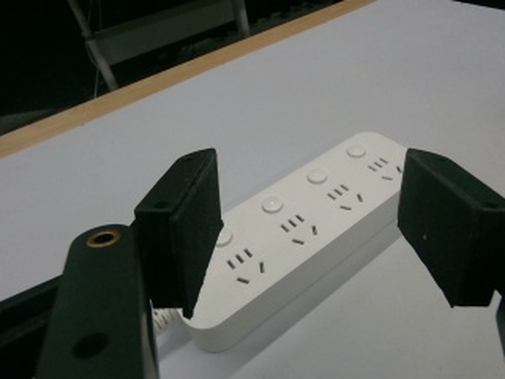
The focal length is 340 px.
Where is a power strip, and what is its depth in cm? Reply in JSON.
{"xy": [302, 225], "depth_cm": 23.0}
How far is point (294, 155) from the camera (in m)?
0.333
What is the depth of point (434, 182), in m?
0.092
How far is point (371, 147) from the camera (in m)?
0.281
